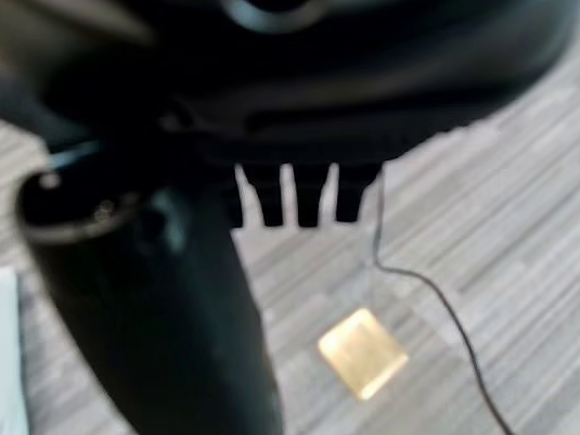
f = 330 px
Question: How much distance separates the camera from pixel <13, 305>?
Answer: Maybe 67.9 centimetres.

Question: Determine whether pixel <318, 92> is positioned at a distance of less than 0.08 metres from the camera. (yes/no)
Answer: yes

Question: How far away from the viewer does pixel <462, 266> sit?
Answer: Estimated at 66.5 centimetres.

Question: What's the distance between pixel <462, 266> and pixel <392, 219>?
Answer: About 17.4 centimetres, straight-line.

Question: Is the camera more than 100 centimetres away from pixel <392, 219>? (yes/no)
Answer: no

